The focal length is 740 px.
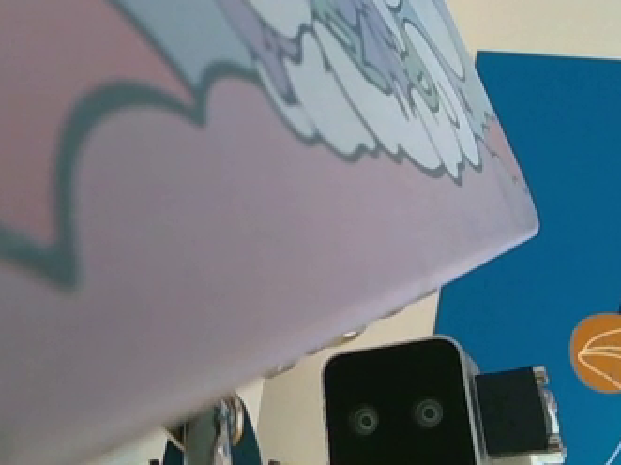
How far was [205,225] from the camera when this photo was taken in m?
0.076

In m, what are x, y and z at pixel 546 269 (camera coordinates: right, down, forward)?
(0.185, 0.029, 0.614)

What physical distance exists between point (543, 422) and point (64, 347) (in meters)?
0.178

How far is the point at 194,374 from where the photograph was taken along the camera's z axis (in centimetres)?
6.6

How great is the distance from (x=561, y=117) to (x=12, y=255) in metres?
0.615

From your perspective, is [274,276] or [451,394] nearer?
[274,276]

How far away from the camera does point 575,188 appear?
614mm

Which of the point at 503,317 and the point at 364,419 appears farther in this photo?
the point at 503,317

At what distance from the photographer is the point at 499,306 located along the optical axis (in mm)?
619

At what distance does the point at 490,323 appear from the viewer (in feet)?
2.030

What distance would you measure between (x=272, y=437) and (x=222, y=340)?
592 millimetres

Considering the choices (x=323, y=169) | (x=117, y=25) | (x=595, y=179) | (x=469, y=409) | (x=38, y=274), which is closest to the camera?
(x=38, y=274)

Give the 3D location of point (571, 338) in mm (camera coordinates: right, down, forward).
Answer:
(202, 83, 608)

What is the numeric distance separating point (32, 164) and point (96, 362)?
0.056ft

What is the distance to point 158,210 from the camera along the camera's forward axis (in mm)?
70

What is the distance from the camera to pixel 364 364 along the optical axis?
21.7 centimetres

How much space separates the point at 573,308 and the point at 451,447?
439 mm

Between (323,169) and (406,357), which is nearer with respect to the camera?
(323,169)

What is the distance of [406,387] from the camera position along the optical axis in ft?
0.694

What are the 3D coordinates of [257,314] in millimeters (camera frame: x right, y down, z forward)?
(-6, 9, 79)

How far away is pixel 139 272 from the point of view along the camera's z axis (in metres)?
0.064

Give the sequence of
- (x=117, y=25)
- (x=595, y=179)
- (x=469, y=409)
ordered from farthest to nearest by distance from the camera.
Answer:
(x=595, y=179)
(x=469, y=409)
(x=117, y=25)
